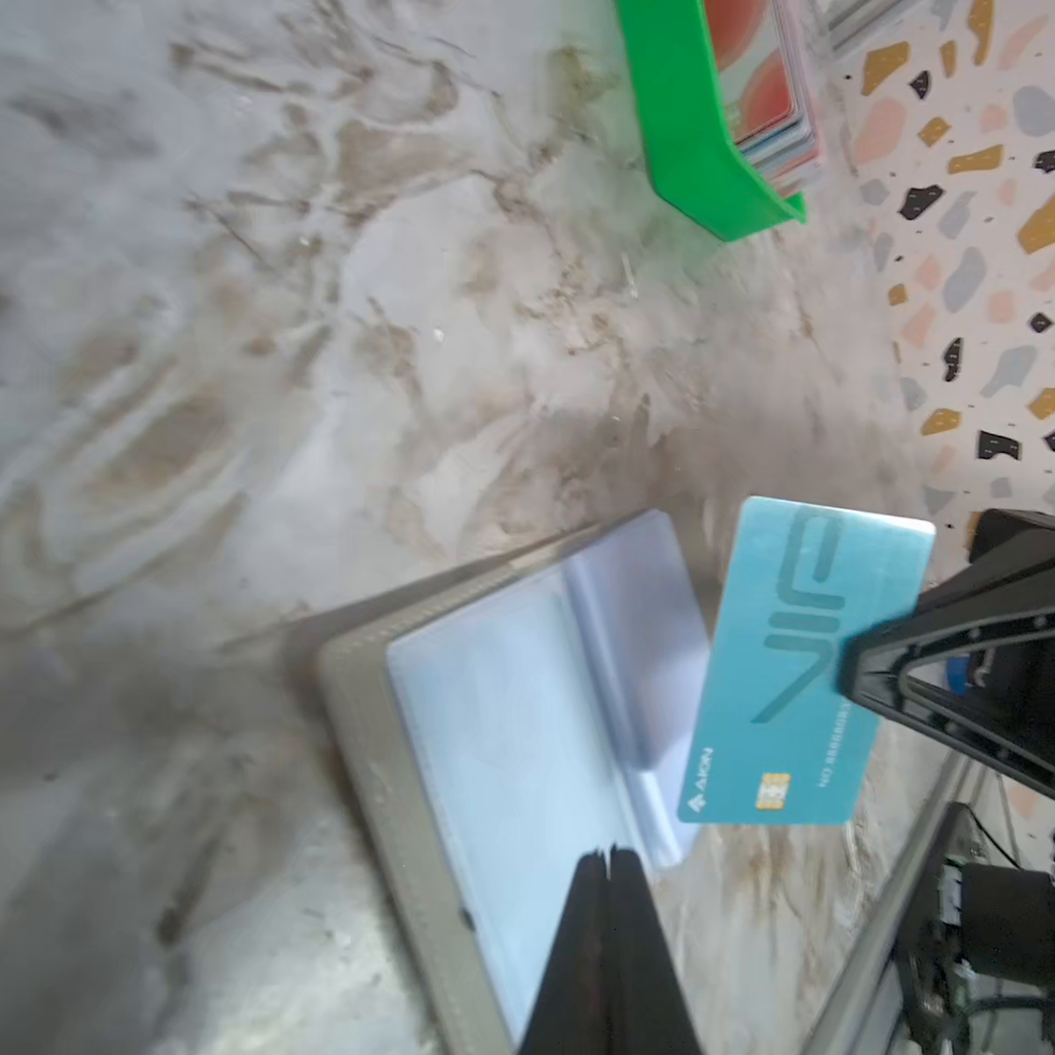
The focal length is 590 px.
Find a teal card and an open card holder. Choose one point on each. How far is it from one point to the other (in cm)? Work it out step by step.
Teal card: pixel (788, 657), depth ≈ 15.3 cm
Open card holder: pixel (505, 694), depth ≈ 14.7 cm
Gap in the image plane ≈ 7.2 cm
Depth gap = 15.3 - 14.7 = 0.6 cm
Straight-line distance = √(gap in the image plane² + depth gap²) = √(7.2² + 0.6²) = 7.2 cm
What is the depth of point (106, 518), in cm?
10.1
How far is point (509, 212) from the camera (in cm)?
19.2
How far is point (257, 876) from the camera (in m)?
0.109
